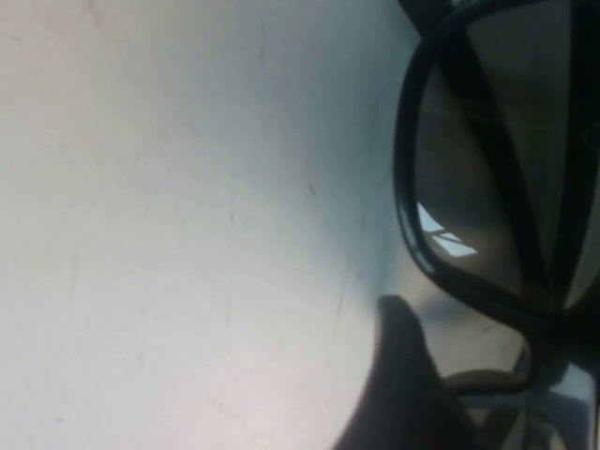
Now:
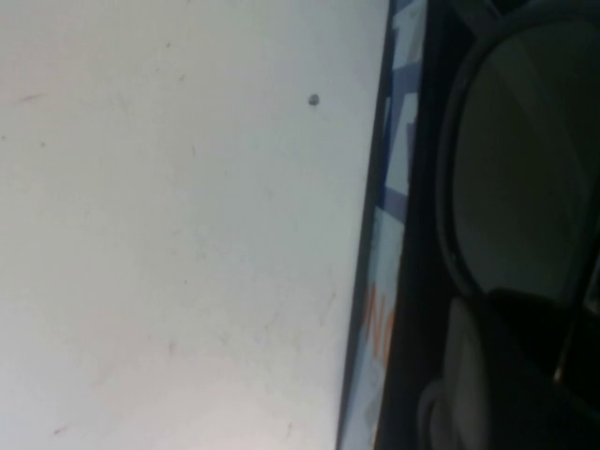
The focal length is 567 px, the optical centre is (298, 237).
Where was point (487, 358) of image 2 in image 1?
on the gripper
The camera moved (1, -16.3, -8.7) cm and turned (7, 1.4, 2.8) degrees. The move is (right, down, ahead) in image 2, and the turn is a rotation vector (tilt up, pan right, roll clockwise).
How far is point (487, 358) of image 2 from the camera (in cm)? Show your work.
Match in image 1: it moves with the camera, so can't triangulate
Depth by eye: about 9.0 cm
